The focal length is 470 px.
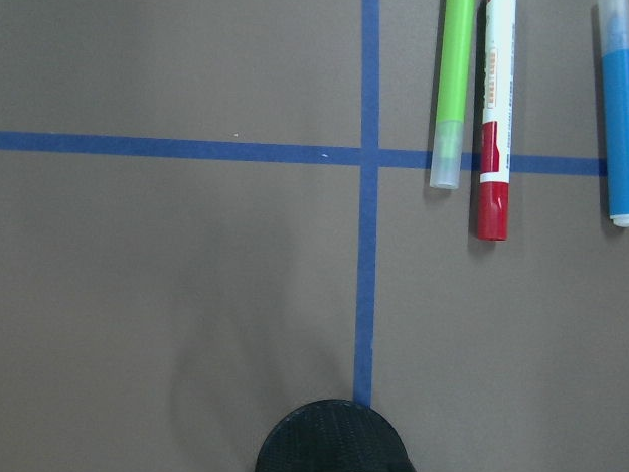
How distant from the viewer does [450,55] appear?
0.258m

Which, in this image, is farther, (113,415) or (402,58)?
(402,58)

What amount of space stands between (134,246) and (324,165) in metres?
0.112

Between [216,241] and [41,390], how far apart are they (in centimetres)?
12.0

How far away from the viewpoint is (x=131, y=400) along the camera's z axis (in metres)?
0.246

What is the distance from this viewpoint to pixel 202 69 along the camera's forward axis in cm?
25.9

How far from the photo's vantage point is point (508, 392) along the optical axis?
0.257 meters

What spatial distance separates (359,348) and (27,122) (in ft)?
0.714

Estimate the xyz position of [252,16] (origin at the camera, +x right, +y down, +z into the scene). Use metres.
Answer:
(-0.035, -0.123, 0.262)

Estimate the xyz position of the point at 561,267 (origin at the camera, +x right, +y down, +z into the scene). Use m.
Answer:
(0.140, 0.018, 0.263)

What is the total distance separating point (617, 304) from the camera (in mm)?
264

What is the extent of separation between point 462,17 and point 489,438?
0.233 metres

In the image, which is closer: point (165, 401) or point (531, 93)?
point (165, 401)

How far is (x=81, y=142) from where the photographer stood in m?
0.253

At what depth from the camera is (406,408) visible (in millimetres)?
254

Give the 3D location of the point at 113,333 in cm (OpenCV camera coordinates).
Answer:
(-10.7, 5.2, 24.8)

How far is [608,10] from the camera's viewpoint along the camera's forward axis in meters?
0.266

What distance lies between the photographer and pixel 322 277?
10.06 inches

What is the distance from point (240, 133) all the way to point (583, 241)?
0.203 metres

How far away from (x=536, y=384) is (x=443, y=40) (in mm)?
200

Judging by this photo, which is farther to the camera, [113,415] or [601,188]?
[601,188]
